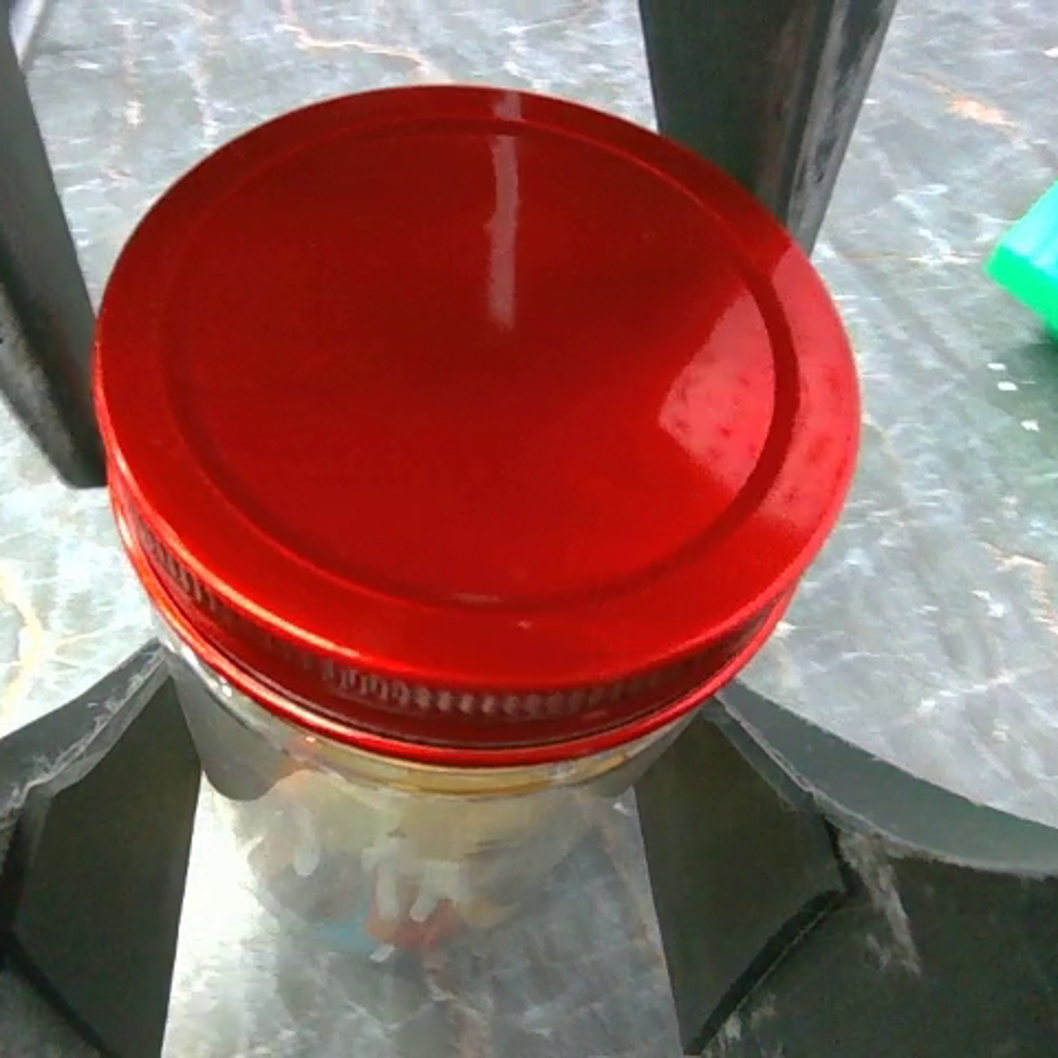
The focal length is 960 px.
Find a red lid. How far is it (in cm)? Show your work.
Pixel: (474, 364)
Edges: (105, 441), (856, 407)
Apparent size = √((856 − 105)² + (441 − 407)²) = 752 px
True size ≈ 5.8 cm
Depth = focal length × true size / apparent size = 960 × 5.8 / 752 = 7.4 cm
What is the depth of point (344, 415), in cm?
7.2
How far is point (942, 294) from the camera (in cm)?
26.9
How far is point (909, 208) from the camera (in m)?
0.29
